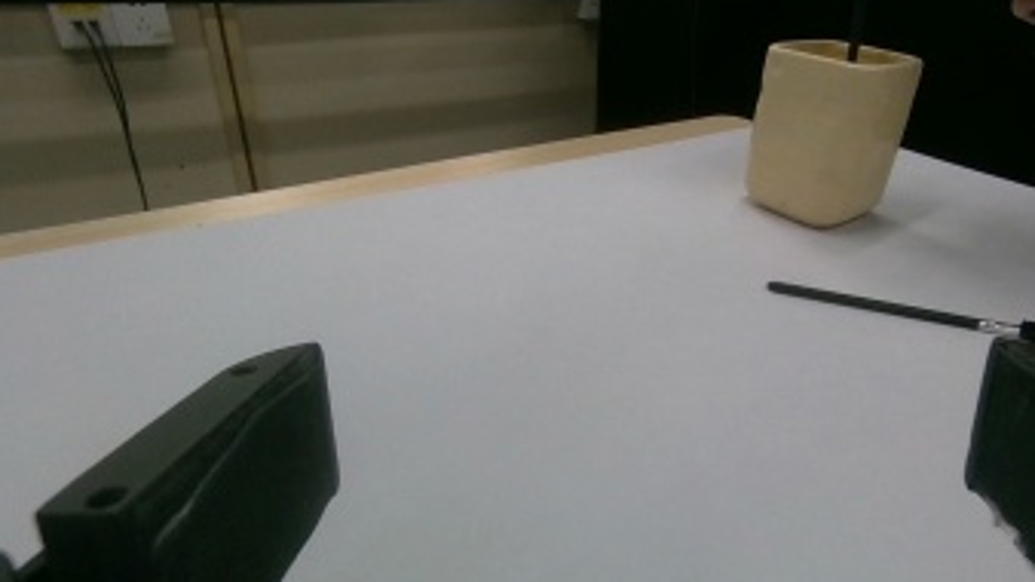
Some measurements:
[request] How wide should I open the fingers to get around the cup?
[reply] approx. 0.096 metres
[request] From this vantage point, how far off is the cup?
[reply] approx. 0.417 metres
